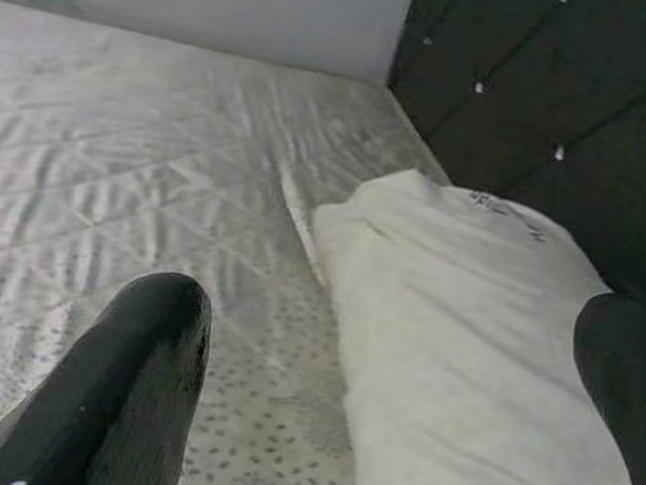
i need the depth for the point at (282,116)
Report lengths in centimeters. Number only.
111.4
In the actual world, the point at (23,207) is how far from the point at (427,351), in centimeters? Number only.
49.7
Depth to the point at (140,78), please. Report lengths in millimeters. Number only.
1080
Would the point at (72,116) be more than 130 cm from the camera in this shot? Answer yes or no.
no
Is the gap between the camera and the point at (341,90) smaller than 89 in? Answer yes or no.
yes
